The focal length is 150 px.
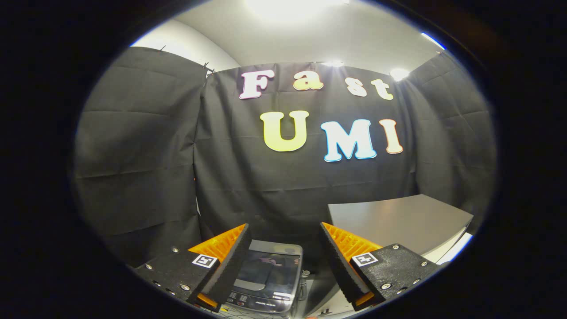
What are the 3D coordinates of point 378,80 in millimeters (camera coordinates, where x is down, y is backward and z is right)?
(-913, -936, 850)

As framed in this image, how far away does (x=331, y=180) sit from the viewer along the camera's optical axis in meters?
0.890

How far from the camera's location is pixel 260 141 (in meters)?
0.917

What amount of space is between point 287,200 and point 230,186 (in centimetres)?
37.7

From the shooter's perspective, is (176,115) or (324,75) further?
(324,75)

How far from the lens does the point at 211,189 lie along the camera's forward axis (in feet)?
2.696

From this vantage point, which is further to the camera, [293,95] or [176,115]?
[293,95]

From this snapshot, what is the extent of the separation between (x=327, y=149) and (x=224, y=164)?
67.2cm

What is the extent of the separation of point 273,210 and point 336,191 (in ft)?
1.398

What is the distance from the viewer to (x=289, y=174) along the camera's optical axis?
2.949ft

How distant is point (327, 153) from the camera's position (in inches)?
35.95

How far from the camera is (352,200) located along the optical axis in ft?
2.826

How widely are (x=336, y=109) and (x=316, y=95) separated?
0.655 feet

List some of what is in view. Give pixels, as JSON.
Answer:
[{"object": "washing machine", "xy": [268, 277]}, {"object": "grey table", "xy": [398, 221]}]

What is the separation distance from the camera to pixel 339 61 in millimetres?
2128

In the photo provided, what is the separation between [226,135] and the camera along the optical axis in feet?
2.916

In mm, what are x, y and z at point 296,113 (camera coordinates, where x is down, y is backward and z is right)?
(-416, -952, 61)
